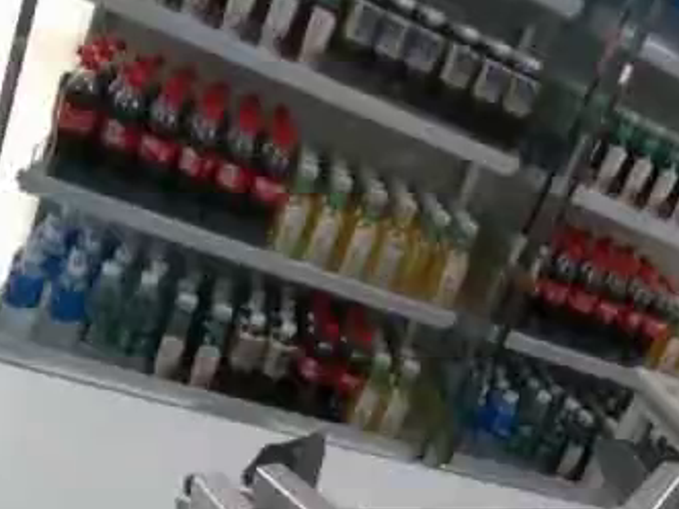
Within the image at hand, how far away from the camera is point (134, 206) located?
1.333m

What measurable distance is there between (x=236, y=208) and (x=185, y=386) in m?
0.387

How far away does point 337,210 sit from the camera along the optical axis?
1.399 metres

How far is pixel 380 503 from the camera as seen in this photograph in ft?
2.032

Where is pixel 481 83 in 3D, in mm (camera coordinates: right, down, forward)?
(295, -352, 1383)

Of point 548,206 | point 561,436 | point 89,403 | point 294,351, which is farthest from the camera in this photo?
point 561,436

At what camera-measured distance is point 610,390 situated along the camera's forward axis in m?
1.757

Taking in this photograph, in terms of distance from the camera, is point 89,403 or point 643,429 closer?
point 89,403

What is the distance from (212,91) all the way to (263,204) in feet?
0.887

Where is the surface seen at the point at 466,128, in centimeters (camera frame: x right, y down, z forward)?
(27.6, -26.9, 144.1)

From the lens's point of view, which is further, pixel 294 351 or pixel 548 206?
pixel 294 351

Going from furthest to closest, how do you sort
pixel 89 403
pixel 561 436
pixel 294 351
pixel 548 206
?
pixel 561 436 → pixel 294 351 → pixel 548 206 → pixel 89 403

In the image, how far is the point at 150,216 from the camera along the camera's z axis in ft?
4.385

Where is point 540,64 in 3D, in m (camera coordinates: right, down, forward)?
(0.426, -0.400, 1.402)

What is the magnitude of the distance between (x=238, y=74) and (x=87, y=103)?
386mm

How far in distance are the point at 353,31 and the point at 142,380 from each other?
807mm

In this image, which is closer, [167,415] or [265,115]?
[167,415]

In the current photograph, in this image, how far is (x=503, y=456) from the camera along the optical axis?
62.75 inches

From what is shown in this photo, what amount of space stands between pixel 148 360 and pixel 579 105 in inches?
39.64

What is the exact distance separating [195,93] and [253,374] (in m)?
0.592

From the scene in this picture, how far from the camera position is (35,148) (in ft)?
4.572

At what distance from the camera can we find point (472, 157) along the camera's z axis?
1.406 meters

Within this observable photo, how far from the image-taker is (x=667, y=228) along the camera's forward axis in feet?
4.903
